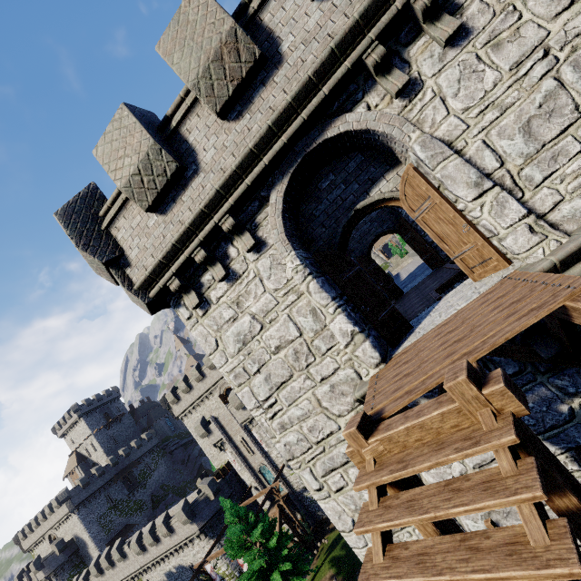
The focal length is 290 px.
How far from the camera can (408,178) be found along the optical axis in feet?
19.1

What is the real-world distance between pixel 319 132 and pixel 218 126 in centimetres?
206

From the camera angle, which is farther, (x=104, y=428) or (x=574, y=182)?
(x=104, y=428)

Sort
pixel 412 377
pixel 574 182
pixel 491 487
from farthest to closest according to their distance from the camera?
pixel 574 182, pixel 412 377, pixel 491 487

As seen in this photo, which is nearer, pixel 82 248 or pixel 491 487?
pixel 491 487

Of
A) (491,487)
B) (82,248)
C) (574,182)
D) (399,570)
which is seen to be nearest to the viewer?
(491,487)

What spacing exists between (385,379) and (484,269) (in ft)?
9.90

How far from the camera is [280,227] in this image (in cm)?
609

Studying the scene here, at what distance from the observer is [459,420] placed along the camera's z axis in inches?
110

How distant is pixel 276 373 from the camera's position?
6.55m

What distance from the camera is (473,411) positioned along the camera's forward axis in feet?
8.83

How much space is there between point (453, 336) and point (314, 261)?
3.33 m

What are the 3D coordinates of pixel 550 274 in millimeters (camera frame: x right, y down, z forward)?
(3315, -203, 3703)

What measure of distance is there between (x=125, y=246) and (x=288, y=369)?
16.1 ft

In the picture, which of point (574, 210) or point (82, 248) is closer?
point (574, 210)

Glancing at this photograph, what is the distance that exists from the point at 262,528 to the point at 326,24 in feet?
93.4

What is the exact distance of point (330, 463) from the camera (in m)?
6.32

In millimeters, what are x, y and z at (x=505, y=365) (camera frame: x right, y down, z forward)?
(3721, 1298, 5035)

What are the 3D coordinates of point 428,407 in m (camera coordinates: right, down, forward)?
(1.47, 1.24, 3.08)

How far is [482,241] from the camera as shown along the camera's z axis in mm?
5344

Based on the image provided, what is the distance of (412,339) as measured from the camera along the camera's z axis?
571cm

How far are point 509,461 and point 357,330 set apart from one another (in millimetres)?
3461

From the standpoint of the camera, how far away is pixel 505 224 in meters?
4.67
